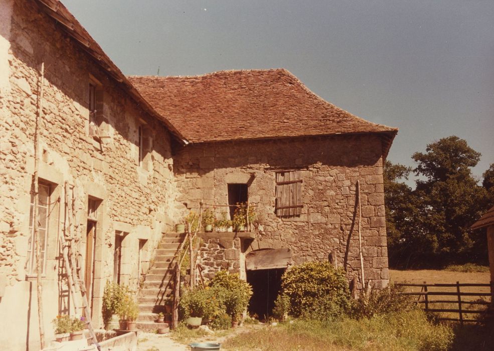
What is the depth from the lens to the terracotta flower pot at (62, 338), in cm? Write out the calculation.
Edge pixels: (55, 338), (69, 336)
Actual size across the line of sight ~ 23.2 cm
Apparent size = sqrt((69 - 55)**2 + (338 - 336)**2) = 14 px
Focal length ~ 450 px
Depth = focal length * actual size / apparent size = 450 * 23.2 / 14 = 745.7 cm
